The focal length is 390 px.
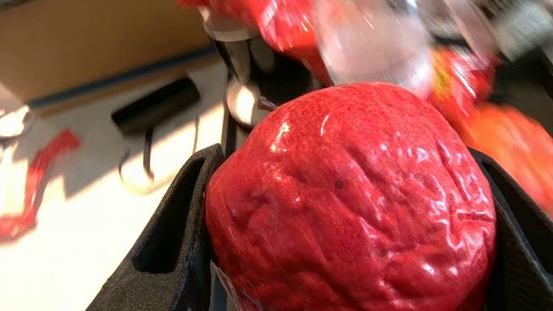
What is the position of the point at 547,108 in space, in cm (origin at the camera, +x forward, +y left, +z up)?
(30.8, -22.9, 4.0)

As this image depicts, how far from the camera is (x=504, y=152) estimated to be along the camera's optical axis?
0.220 metres

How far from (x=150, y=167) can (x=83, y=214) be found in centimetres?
8.2

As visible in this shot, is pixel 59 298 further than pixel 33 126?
No

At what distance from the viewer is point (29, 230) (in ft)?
1.406

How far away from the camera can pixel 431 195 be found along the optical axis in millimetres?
74

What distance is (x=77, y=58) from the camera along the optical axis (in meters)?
0.511

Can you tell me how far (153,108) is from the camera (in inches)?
18.33

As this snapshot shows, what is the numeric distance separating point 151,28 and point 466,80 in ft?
1.226

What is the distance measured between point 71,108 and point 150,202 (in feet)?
0.780

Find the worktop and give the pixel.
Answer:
(46, 241)

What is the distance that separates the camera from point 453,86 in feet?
0.890

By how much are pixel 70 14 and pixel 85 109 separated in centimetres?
12.6

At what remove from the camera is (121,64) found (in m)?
0.522

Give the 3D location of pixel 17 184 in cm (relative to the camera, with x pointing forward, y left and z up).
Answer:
(48.3, 30.6, -3.5)

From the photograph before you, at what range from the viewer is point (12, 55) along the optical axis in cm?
49.8

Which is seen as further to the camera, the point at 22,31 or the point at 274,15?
the point at 22,31

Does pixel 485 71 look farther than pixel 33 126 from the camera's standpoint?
No
